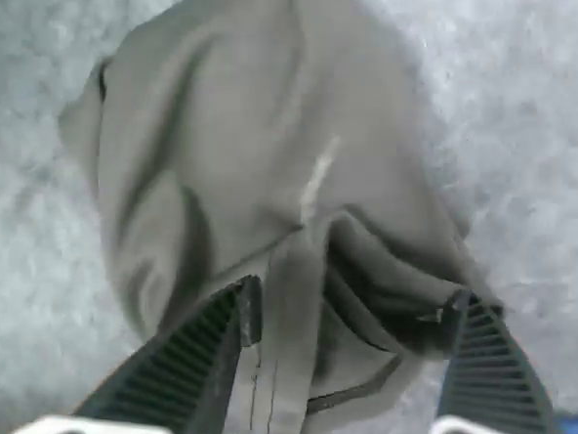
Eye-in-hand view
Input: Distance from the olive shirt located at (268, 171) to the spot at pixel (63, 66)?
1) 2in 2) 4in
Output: 2) 4in
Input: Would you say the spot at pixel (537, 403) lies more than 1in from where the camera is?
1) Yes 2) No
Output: 1) Yes
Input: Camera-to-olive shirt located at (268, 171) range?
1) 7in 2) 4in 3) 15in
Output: 1) 7in
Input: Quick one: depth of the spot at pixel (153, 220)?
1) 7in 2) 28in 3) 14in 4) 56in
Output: 1) 7in
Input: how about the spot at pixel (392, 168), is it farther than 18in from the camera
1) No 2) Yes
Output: 1) No
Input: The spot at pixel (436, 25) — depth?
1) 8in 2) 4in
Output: 1) 8in
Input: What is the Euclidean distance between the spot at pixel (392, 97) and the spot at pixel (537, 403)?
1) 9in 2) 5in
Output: 2) 5in
